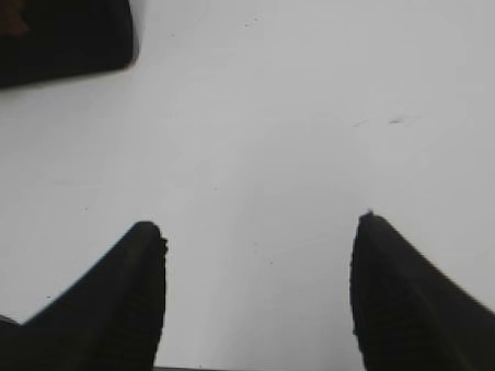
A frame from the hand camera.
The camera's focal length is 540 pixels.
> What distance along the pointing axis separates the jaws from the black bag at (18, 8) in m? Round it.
Roughly 0.26 metres.
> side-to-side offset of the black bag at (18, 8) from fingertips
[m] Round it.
Left: 0.15 metres.
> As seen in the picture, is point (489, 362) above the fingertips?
No.
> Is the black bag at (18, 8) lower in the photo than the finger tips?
No.
